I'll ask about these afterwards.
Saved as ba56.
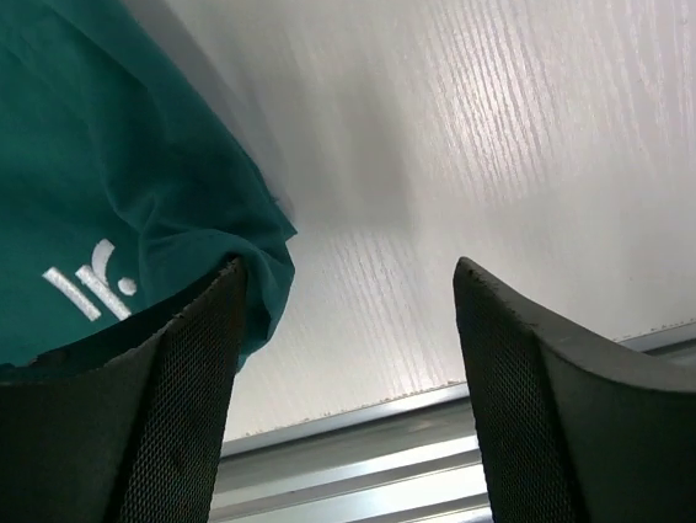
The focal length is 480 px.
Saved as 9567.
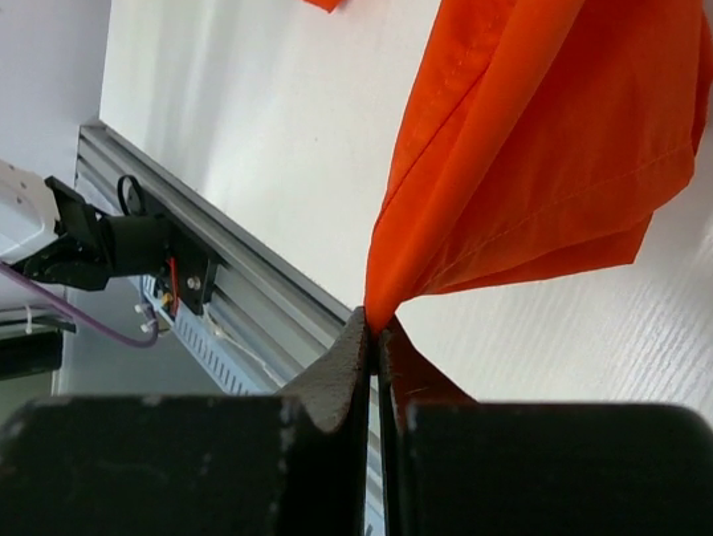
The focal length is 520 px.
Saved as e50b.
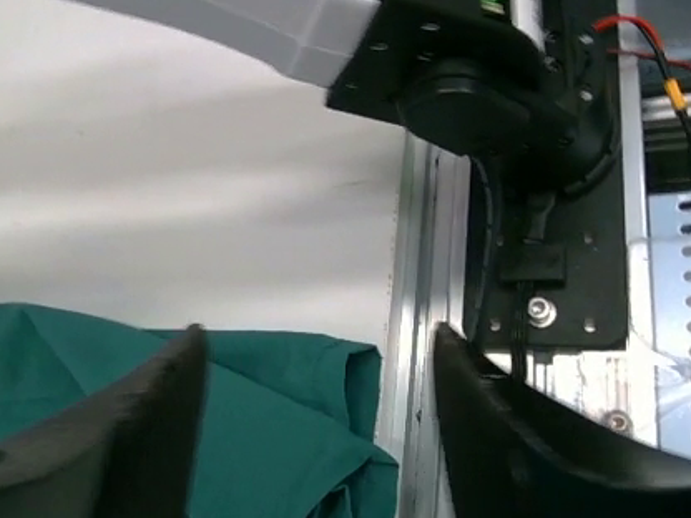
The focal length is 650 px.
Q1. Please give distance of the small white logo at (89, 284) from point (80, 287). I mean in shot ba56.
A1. 0.4 cm.

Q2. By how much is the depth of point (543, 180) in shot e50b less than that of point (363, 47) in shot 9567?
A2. 5.7 cm.

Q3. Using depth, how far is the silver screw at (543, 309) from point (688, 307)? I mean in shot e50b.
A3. 6.3 cm.

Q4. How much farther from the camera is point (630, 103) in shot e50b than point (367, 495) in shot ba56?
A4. 6.8 cm.

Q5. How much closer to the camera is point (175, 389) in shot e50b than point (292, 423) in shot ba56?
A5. 12.8 cm.

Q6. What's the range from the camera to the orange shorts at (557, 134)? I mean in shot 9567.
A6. 14.7 cm.

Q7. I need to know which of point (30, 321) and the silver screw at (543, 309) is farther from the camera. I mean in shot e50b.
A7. Point (30, 321).

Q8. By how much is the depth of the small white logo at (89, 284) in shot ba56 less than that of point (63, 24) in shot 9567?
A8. 42.3 cm.

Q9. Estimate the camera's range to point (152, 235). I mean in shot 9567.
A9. 50.2 cm.

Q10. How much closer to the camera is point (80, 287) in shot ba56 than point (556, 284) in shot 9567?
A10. 6.2 cm.

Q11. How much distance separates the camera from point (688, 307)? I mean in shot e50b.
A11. 28.1 cm.

